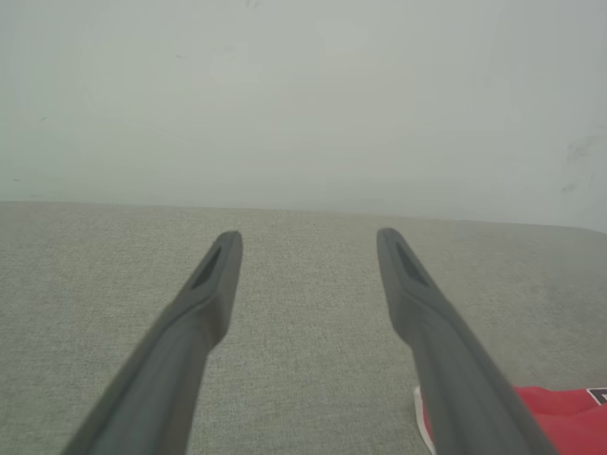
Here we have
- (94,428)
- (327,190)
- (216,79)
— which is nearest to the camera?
(94,428)

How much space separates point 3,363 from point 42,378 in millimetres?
31

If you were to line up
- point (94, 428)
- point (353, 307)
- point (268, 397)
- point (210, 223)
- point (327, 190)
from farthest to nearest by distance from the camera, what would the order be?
point (327, 190) > point (210, 223) > point (353, 307) > point (268, 397) > point (94, 428)

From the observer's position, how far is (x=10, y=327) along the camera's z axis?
24.8 cm

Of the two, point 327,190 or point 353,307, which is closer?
point 353,307

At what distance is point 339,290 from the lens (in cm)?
32.2

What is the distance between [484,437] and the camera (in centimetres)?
5.2

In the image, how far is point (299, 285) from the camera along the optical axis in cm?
32.4

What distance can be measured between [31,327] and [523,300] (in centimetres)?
43.3

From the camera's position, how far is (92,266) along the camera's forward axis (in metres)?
0.318

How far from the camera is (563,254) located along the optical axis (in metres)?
0.449

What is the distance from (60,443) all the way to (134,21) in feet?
1.754

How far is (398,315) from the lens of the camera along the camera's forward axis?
0.082 metres

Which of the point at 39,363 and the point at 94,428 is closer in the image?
the point at 94,428

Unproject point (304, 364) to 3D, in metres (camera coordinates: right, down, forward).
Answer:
(0.001, 0.098, 0.250)

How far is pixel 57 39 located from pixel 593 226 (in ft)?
3.943

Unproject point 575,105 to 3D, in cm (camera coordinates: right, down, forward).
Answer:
(57.1, -25.6, 65.9)

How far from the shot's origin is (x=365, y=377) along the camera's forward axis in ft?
0.804

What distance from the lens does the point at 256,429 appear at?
0.685 ft

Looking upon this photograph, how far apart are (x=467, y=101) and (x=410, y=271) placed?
2.171 ft

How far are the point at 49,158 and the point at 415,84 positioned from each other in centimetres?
64.2

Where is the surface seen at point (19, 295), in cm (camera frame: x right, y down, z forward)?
(-22.2, 5.3, 27.6)

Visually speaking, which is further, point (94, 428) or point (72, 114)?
point (72, 114)
